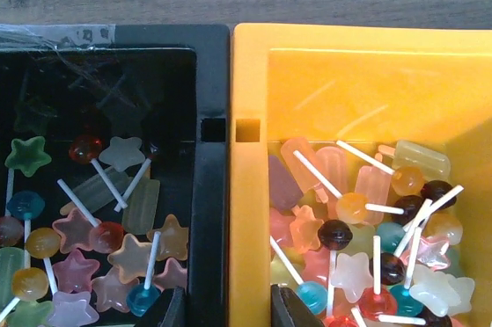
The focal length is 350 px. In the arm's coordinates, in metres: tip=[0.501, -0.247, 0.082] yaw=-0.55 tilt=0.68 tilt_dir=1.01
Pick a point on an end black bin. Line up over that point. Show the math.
End black bin: at (172, 90)
Spot straight below the gripper: (228, 307)
Error right in the image: about -0.020 m
Error up in the image: about 0.072 m
Image right, in the arm's axes = (cos(yaw), sin(yaw)) = (cos(-0.55), sin(-0.55)) = (0.853, -0.523)
Image up, in the arm's axes = (-sin(yaw), cos(yaw)) = (0.523, 0.853)
Move = error right * image right + error up * image up = -0.020 * (0.853, -0.523) + 0.072 * (0.523, 0.853) = (0.021, 0.072) m
Target = tip + move = (0.501, -0.247) + (0.021, 0.072) = (0.522, -0.175) m
Distance to move = sqrt(0.021^2 + 0.072^2) = 0.075 m
Lined up before moving (within 0.02 m)? 0.075 >= 0.02, so no
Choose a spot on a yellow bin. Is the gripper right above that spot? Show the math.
Yellow bin: at (319, 83)
Spot straight below the gripper: (228, 307)
Error right in the image: about 0.032 m
Error up in the image: about 0.072 m
Image right, in the arm's axes = (cos(yaw), sin(yaw)) = (cos(-0.55), sin(-0.55)) = (0.853, -0.523)
Image up, in the arm's axes = (-sin(yaw), cos(yaw)) = (0.523, 0.853)
Move = error right * image right + error up * image up = 0.032 * (0.853, -0.523) + 0.072 * (0.523, 0.853) = (0.065, 0.045) m
Target = tip + move = (0.501, -0.247) + (0.065, 0.045) = (0.566, -0.202) m
Distance to move = sqrt(0.065^2 + 0.045^2) = 0.079 m
Lined up (within 0.02 m)? 0.079 >= 0.02, so no
